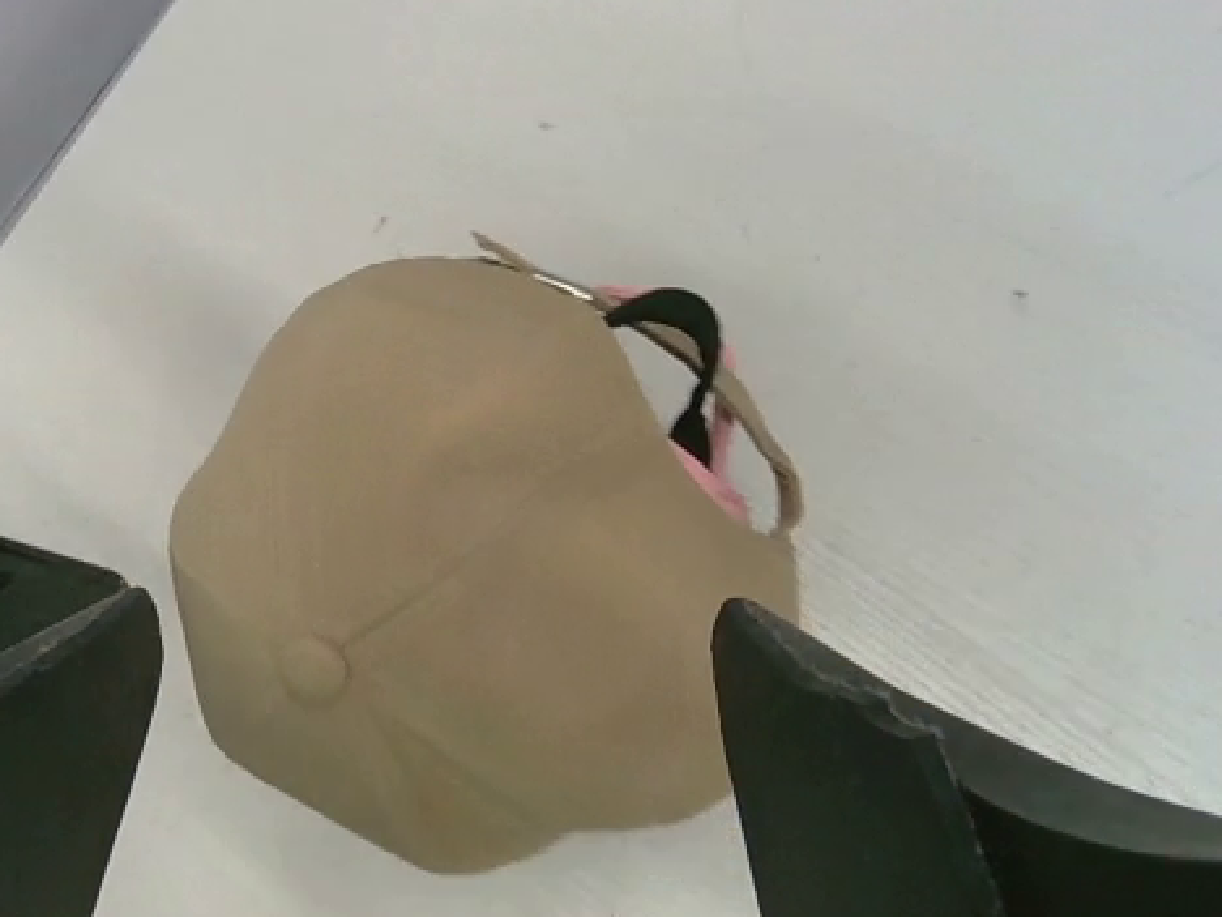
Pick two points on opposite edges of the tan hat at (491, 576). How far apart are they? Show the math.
Actual size ≈ 14.6 cm
Opposite edges: (349, 826), (621, 350)
Apparent size = sqrt((621 - 349)^2 + (826 - 350)^2) = 548 px
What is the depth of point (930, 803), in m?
0.080
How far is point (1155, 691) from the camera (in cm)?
40.7
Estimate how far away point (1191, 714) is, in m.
0.402
